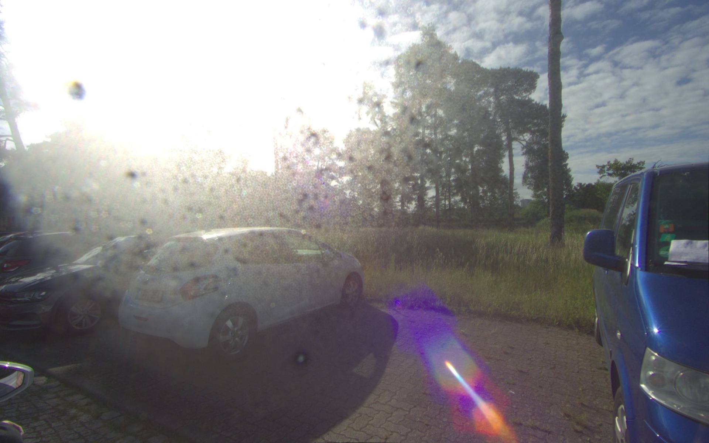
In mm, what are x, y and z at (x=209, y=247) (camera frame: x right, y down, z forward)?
(-1709, 222, 4256)

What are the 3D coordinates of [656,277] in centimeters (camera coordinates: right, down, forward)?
(151, 23, 181)

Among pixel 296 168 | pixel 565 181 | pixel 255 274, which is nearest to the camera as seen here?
pixel 255 274

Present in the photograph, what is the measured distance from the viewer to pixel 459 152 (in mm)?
46713

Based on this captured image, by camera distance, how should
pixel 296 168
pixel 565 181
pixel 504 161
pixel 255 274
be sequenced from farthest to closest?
pixel 296 168
pixel 504 161
pixel 565 181
pixel 255 274

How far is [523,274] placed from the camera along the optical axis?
7.36 m

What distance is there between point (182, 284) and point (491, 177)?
172ft

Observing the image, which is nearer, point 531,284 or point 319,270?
point 319,270

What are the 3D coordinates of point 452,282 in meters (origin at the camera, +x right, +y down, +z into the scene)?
(1.87, 1.00, 6.95)

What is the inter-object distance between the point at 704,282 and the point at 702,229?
1.53 meters

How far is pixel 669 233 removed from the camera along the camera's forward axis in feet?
6.93

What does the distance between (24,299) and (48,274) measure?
417 mm

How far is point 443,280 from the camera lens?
289 inches

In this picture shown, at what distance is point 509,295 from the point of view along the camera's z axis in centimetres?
601

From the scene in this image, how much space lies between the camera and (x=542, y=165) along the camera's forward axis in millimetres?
40887

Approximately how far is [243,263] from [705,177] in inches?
164

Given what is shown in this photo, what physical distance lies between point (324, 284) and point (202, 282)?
2068 mm

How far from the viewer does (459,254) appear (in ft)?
31.5

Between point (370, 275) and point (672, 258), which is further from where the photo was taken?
point (370, 275)

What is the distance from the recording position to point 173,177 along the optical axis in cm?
3222

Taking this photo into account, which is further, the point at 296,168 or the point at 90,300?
the point at 296,168

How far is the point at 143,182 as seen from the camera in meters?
21.8

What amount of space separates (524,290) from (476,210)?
3876cm
